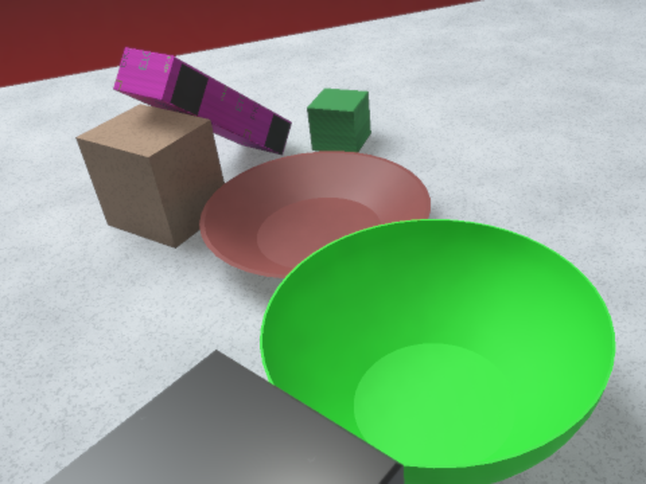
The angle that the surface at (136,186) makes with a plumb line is 0°.
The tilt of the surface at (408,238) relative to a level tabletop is 76°.
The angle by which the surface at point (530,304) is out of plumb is 33°.
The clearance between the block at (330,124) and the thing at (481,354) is 19 centimeters.
